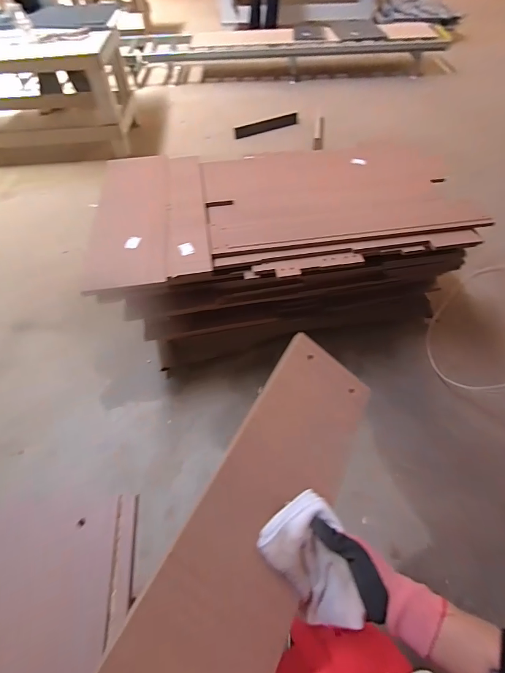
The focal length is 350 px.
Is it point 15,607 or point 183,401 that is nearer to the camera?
point 15,607

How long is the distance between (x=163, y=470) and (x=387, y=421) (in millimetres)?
954

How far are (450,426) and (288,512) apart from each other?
4.146 feet

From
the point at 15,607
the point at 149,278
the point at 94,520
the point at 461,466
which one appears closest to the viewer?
the point at 15,607

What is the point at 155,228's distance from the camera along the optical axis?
1.341m

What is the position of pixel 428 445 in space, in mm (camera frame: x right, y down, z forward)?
(726, 450, 1458)

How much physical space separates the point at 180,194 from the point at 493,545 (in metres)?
1.796

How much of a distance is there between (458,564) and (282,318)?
3.816 feet

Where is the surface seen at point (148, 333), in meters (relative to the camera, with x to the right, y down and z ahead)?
(-0.421, -0.011, 1.436)

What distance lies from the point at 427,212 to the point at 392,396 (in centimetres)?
78.1

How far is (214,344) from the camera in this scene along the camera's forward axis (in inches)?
63.75

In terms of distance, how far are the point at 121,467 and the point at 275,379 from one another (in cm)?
106.5

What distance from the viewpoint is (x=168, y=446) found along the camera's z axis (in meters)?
1.422

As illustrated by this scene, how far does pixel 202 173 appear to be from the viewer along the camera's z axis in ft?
5.365

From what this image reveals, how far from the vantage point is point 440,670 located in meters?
0.369

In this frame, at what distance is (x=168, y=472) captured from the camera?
1.368m

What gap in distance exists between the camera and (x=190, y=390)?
5.143 feet

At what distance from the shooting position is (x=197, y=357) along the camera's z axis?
5.285 ft

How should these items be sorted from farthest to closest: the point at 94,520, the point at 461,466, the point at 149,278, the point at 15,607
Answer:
the point at 461,466, the point at 149,278, the point at 94,520, the point at 15,607

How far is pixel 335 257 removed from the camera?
1316mm

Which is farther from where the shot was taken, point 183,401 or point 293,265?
point 183,401

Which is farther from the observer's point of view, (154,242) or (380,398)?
(380,398)

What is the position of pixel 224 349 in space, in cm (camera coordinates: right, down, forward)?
(-12.8, 6.0, 162.5)
